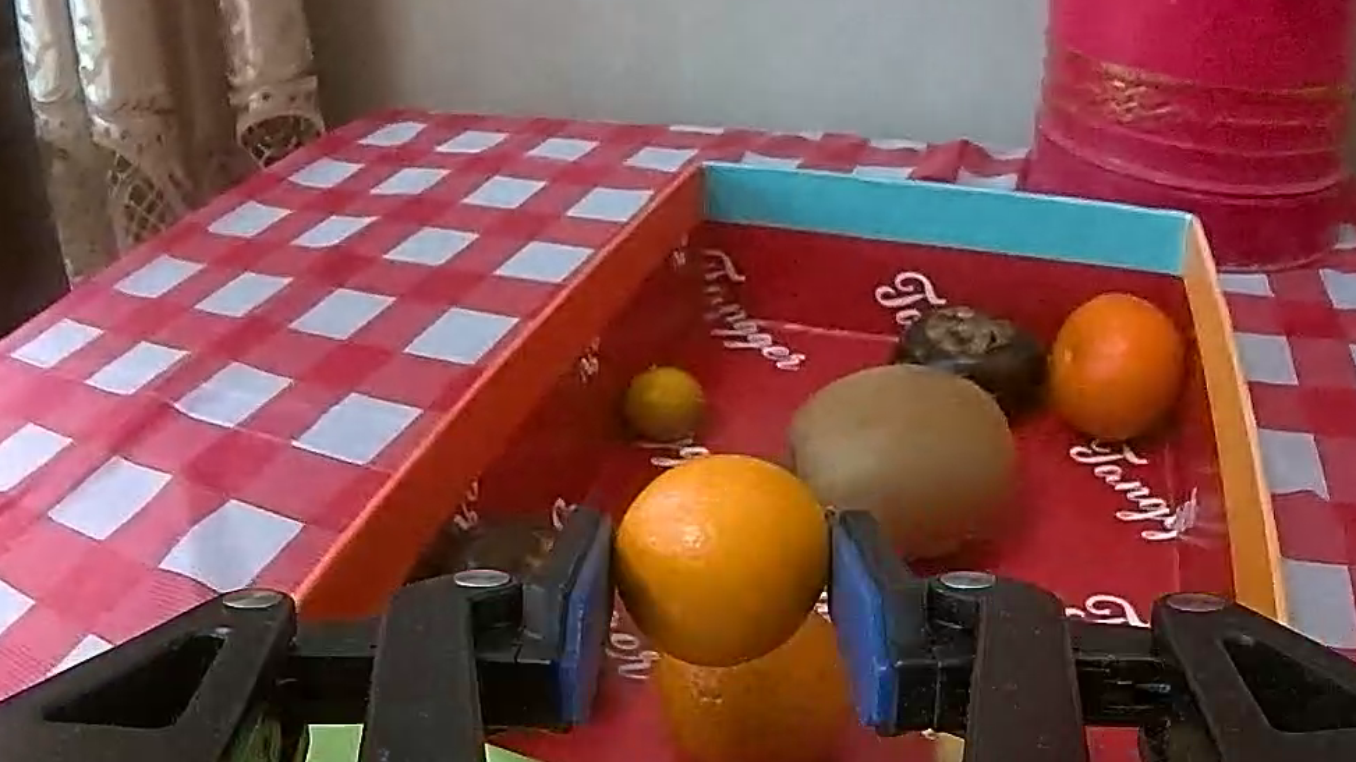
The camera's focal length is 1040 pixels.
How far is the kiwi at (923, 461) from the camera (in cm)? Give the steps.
Actual size ≈ 5.5 cm
Opposite edges: (817, 392), (1004, 513)
Apparent size = √((1004 - 817)² + (513 - 392)²) = 223 px
Distance = focal length · actual size / apparent size = 1040 · 5.5 / 223 = 25.7 cm
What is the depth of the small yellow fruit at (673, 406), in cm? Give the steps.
Actual size ≈ 2.4 cm
Opposite edges: (622, 400), (706, 410)
Apparent size = √((706 - 622)² + (410 - 400)²) = 85 px
Distance = focal length · actual size / apparent size = 1040 · 2.4 / 85 = 29.4 cm
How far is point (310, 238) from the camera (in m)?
0.446
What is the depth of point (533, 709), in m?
0.098
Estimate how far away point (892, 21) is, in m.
0.550
